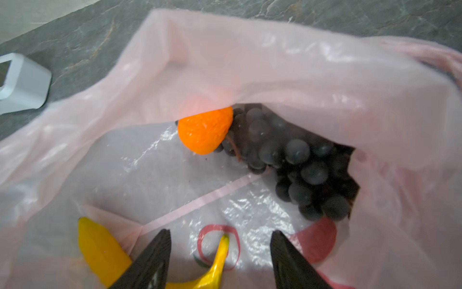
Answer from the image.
Query: Holding the camera still, in which sideways direction must the pale pink plastic bag at pixel (133, 161) be moved to be centred in the image?
Result: right
Query: Toward the orange at pixel (202, 128): does the pale pink plastic bag at pixel (133, 161) go closer to the camera or farther from the camera?
Result: closer
Query: In the camera view, which horizontal direction from the gripper is the orange at pixel (202, 128) in?
Result: left
